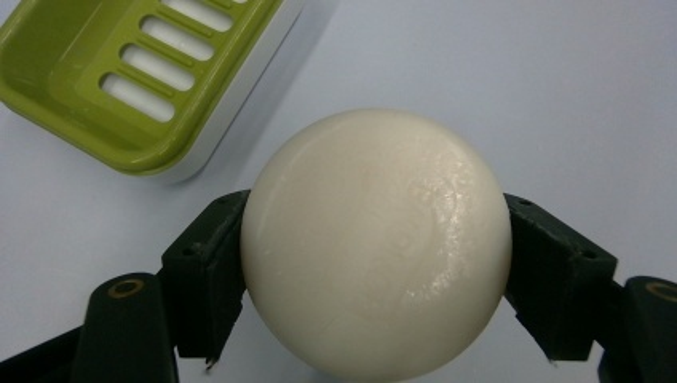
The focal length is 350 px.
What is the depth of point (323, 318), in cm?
7.2
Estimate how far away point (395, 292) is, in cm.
7.2
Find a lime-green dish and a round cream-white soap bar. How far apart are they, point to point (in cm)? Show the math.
Lime-green dish: at (120, 67), depth ≈ 16.7 cm
Round cream-white soap bar: at (377, 243), depth ≈ 7.4 cm
Offset across the image ≈ 13.5 cm
Depth offset = 16.7 − 7.4 = 9.3 cm
Total distance = √(offset across the image² + depth offset²) = √(13.5² + 9.3²) = 16.4 cm
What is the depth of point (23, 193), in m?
0.17
